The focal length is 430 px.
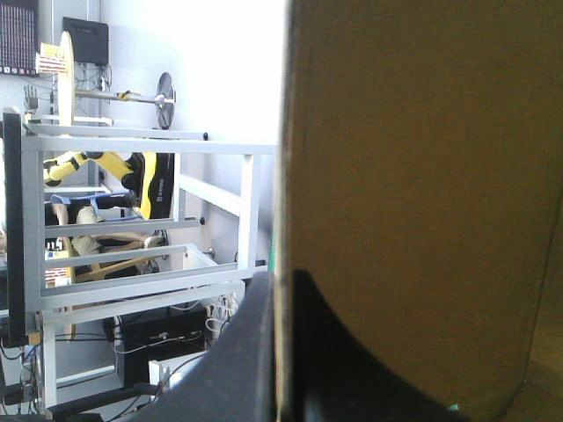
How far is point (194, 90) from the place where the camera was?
2933 mm

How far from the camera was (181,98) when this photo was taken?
3.153 m

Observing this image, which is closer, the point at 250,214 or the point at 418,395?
the point at 418,395

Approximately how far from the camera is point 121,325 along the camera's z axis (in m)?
2.112

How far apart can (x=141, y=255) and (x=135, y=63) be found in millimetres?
2133

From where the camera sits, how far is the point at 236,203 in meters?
2.172

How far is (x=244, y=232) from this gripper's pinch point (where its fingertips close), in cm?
200.6

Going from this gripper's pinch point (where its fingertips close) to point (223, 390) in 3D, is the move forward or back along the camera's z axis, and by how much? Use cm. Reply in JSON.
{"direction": "back", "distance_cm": 5.4}

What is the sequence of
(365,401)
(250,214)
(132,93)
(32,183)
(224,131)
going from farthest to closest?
(132,93), (224,131), (250,214), (32,183), (365,401)

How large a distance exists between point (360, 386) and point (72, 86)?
322.6 centimetres

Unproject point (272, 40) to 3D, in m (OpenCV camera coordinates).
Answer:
(-0.028, -0.706, 2.071)

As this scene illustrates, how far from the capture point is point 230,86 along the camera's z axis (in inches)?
96.98

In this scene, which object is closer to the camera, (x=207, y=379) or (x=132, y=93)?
(x=207, y=379)

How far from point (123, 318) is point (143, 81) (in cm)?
247.2

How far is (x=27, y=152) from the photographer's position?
1.431m

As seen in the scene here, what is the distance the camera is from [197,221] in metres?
2.978

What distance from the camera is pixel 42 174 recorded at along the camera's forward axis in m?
1.552

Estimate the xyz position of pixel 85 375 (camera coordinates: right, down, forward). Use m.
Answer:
(-0.992, 0.964, 2.268)

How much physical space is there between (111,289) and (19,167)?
1.920 ft

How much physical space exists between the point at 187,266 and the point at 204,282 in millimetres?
777

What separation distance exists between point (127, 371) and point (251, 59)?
167.3 centimetres

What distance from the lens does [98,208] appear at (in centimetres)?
416.2

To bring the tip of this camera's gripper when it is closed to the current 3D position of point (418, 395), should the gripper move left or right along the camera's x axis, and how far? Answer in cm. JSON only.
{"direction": "right", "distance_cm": 1.9}

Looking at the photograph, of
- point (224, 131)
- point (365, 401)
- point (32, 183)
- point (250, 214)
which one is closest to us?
point (365, 401)

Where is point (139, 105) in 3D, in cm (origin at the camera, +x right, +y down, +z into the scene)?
(-127.7, -77.8, 402.5)

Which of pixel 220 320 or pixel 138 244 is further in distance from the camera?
pixel 138 244

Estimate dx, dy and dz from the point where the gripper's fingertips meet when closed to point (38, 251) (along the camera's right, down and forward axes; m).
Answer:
(-0.840, 0.184, 1.416)
